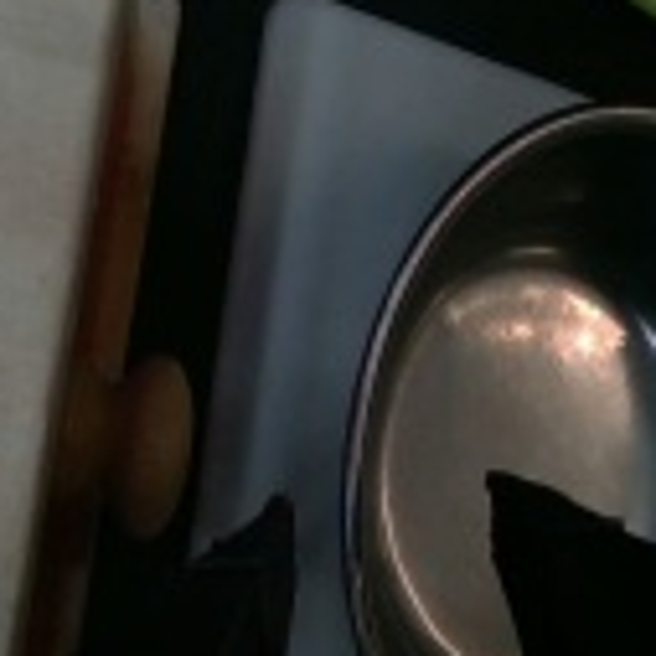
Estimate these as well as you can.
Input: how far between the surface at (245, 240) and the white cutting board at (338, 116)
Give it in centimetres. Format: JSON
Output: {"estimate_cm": 3.3}
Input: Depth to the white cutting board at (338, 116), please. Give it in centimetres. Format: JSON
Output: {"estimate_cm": 20.6}
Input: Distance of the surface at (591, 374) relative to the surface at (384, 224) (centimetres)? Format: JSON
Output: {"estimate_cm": 6.3}
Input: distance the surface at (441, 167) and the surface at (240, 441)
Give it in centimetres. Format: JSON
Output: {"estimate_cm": 7.4}
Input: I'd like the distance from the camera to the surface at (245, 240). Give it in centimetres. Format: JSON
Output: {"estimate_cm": 20.2}
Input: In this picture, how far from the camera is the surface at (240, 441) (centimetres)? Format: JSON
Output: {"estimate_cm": 20.1}
